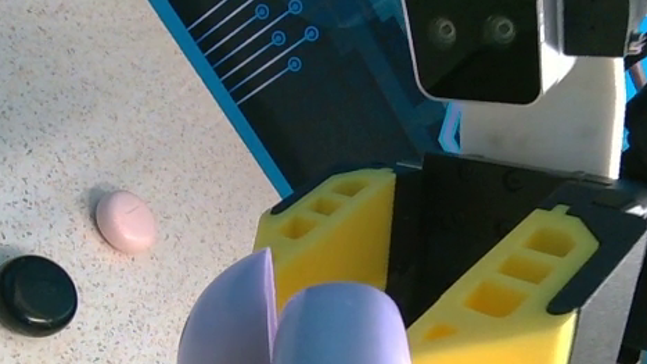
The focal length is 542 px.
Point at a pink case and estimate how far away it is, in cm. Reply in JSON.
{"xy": [125, 221], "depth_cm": 39.4}
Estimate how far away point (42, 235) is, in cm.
35.0
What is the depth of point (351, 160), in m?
0.72
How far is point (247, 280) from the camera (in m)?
0.10
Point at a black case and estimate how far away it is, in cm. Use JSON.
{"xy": [38, 295], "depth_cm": 30.5}
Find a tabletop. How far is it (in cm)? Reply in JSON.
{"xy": [3, 89], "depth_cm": 37.6}
